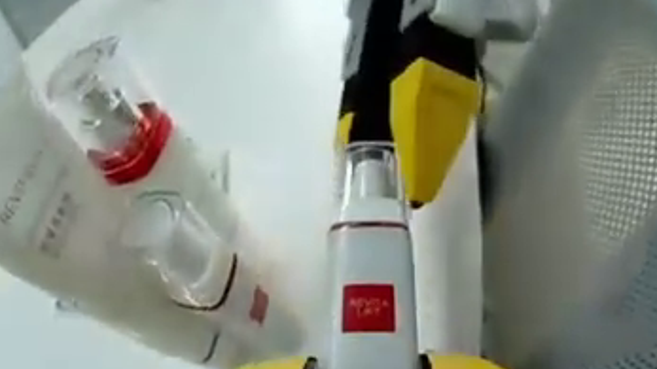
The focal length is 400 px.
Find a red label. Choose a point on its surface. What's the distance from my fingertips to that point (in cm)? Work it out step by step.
Where the fingertips would meet: at (343, 340), depth ≈ 12.4 cm
Red label: at (366, 301), depth ≈ 11.2 cm
Ahead = object depth − fingertip depth = 11.2 − 12.4 = -1.2 cm
Right of the fingertips ≈ 0.7 cm
Down from the fingertips ≈ -1.7 cm
Distance = √(ahead² + right² + down²) = √((-1.2)² + 0.7² + (-1.7)²) = 2.2 cm
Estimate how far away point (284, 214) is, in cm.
27.1
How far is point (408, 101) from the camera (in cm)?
13.8
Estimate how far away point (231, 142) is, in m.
0.329
